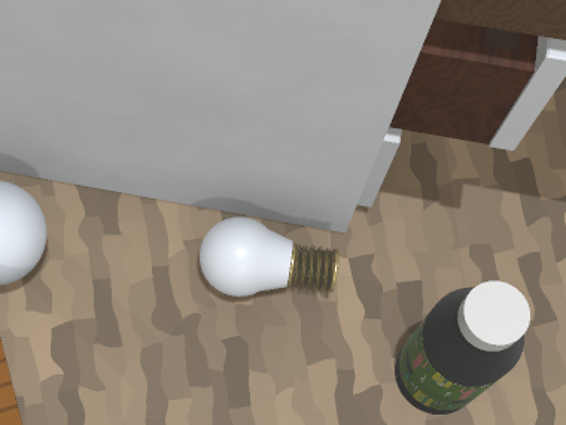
Input: What is the true 3D distance from the bottle seen at 462,346 to the spot at 440,240, in centimetres?
Output: 14.5
Input: What is the true 3D distance from the spot at 455,327 to the bulb seen at 261,260, in centimetres?
Output: 12.6
Input: What is the true 3D distance from the spot at 455,300 to the spot at 186,140, in centimetres?
Output: 15.5
Input: What is the true 3D distance from the spot at 14,66 to the spot at 152,413, in centimetres?
Output: 21.5
Input: Please report the distance between the lens and the bottle seen at 462,346. (Unit: centimetres)
Output: 56.5
Input: closest to cam between the spot at 440,240 and the spot at 14,66?
Output: spot at 14,66
Input: From this vantage point, how far off is the bulb seen at 261,260, in centimetres?
Output: 64.7
Input: Is the camera more than 100 centimetres away from the spot at 186,140? Write 1 for yes and 0 for no.
Output: 0
